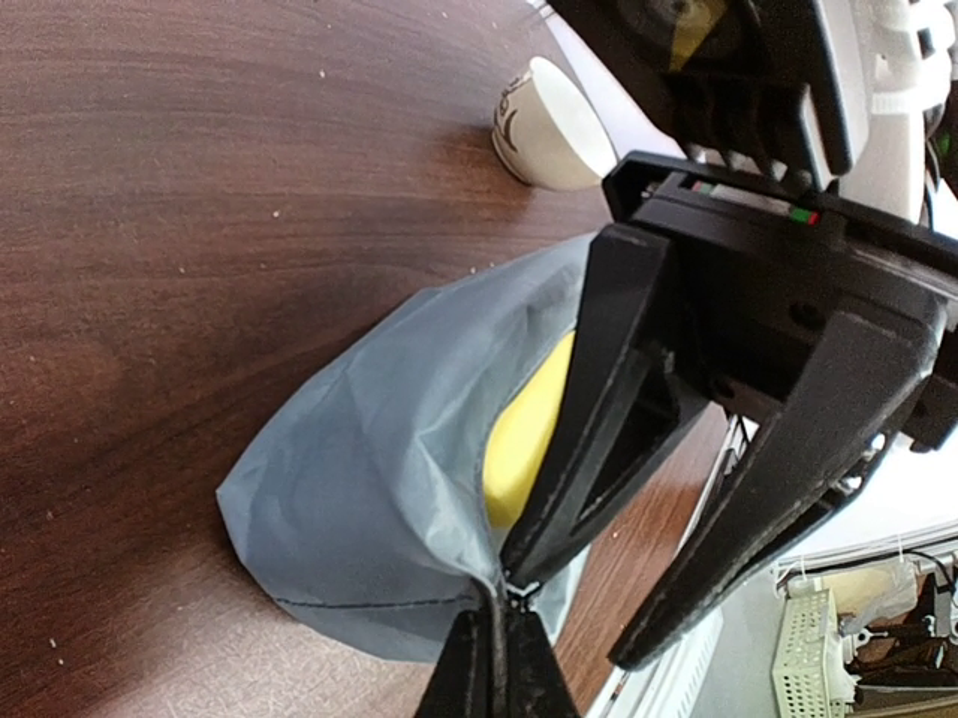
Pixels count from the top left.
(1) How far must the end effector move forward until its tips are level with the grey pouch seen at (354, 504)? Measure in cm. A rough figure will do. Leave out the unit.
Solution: 2
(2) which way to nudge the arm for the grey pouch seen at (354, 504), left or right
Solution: left
